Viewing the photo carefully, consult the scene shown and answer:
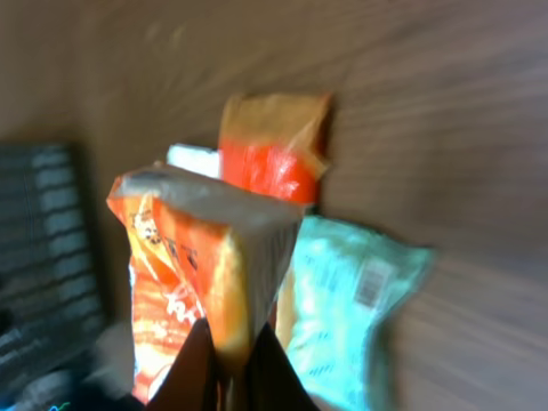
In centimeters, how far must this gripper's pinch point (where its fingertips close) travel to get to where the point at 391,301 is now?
14.4

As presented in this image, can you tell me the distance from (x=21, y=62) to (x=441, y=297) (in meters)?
0.983

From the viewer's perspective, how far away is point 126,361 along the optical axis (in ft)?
2.167

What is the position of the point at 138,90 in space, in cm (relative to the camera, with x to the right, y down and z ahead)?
(-15.9, -13.5, 42.2)

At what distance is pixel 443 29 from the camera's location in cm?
18.5

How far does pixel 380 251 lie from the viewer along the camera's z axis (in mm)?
223

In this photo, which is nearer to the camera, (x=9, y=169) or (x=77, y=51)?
(x=9, y=169)

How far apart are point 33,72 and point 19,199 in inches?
15.36

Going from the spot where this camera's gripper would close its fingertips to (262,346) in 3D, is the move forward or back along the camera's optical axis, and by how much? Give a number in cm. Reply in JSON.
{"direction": "back", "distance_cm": 1.8}

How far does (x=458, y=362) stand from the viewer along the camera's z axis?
0.215 metres

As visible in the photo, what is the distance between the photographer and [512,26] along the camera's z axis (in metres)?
0.167

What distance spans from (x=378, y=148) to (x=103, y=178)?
47.9cm

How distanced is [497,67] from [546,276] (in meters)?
0.097

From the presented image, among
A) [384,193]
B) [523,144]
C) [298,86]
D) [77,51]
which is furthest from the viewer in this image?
[77,51]

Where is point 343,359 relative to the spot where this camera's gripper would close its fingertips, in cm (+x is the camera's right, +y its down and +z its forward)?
(5.2, 6.2, 14.2)

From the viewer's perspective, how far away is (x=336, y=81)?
0.234m

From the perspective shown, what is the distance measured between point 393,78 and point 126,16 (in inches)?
13.46

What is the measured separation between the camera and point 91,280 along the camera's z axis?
0.592 m

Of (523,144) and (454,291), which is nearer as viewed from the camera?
(523,144)

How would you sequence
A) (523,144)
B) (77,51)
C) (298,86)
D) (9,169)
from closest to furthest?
(523,144) < (298,86) < (9,169) < (77,51)

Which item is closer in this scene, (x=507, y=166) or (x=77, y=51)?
(x=507, y=166)

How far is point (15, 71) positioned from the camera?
848mm

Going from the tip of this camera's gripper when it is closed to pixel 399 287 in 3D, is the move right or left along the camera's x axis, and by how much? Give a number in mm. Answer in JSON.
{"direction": "right", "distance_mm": 79}

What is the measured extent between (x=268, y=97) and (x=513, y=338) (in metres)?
0.199

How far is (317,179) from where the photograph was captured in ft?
0.821

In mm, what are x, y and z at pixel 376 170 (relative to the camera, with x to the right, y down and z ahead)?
(60, -21, 227)

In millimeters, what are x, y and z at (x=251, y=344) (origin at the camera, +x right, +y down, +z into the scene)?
(-5, 29, 79)
